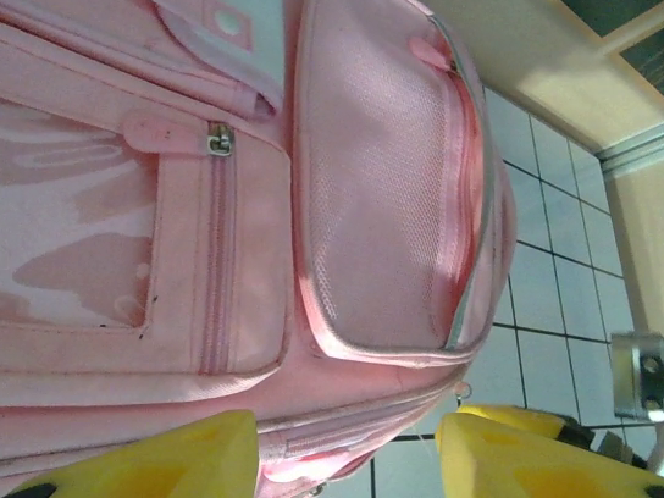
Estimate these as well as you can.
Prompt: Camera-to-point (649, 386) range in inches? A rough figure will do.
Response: Roughly 8 inches

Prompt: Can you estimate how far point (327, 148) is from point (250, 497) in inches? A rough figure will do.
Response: Roughly 7 inches

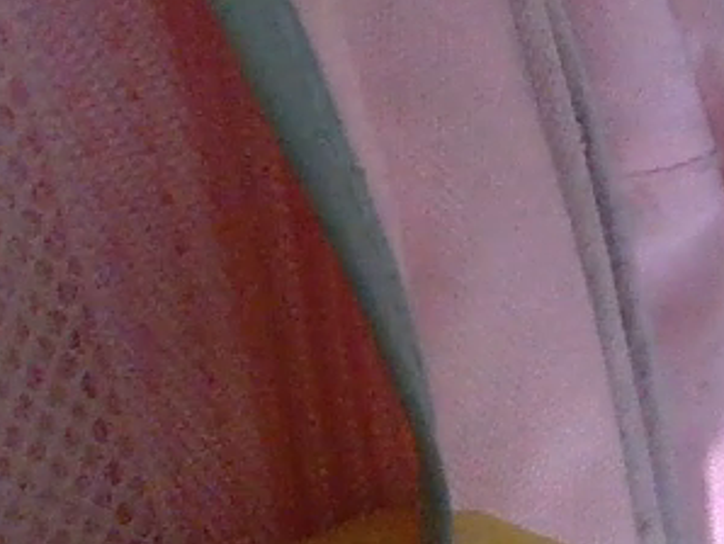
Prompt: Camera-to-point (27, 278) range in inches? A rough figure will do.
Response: Roughly 3 inches

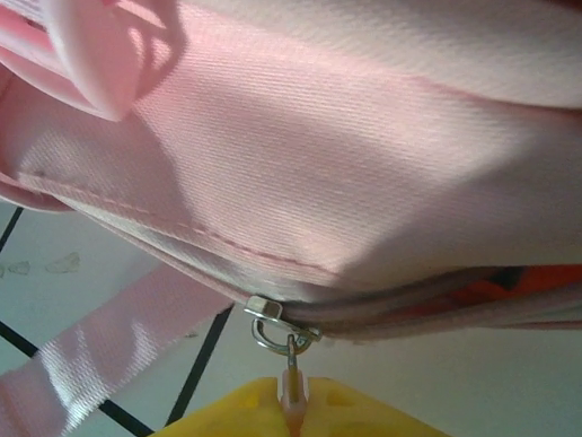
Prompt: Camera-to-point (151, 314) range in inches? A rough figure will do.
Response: Roughly 5 inches

